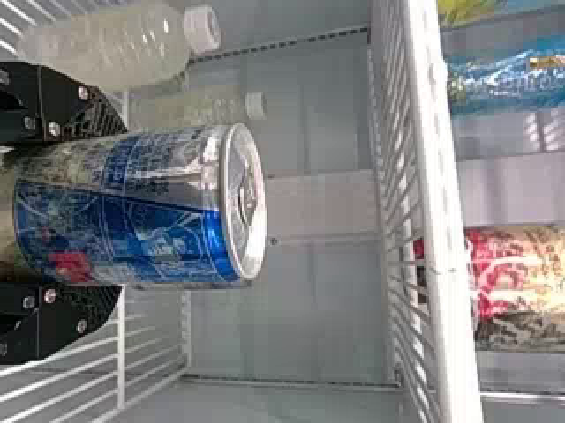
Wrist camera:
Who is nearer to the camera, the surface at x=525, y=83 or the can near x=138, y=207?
can near x=138, y=207
